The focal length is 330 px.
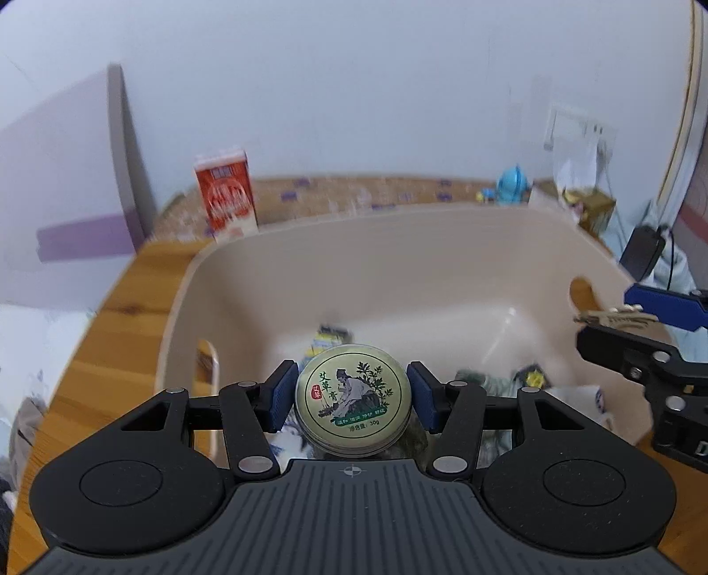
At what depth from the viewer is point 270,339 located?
0.928ft

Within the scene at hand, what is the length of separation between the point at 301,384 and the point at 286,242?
128mm

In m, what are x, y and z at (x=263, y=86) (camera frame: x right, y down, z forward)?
(-0.151, -0.337, 0.456)

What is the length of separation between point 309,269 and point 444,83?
41.9cm

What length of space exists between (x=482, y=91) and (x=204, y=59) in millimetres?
471

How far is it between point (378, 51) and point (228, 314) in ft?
1.48

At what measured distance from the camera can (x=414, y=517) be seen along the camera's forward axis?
0.05 m

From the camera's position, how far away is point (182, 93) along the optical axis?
45.2 centimetres

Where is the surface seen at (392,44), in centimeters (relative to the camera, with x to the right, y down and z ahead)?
(6.0, -38.4, 40.8)

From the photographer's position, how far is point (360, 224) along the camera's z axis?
23.6cm

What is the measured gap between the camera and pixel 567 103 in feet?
1.44

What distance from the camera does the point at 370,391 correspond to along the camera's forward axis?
12.6 centimetres

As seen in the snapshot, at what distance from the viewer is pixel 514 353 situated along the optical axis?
283 millimetres

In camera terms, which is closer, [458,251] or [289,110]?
[458,251]

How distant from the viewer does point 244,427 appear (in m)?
0.07

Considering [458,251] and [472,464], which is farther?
[458,251]
